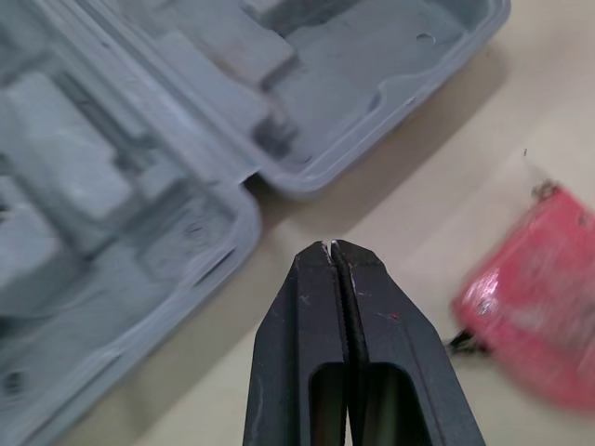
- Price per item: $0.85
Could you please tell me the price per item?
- The price per item is $0.85.
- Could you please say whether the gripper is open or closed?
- It is closed.
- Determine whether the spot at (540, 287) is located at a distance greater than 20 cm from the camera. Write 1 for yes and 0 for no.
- 0
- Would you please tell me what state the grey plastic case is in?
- The grey plastic case is lying open.
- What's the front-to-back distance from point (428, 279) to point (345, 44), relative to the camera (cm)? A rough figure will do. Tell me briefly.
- Relative to point (428, 279), point (345, 44) is further back by 3 cm.
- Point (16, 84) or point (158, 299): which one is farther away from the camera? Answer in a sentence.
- Between point (16, 84) and point (158, 299), the one lying at greater depth is point (16, 84).
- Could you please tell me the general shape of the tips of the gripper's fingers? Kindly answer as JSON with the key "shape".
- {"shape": "tapered"}
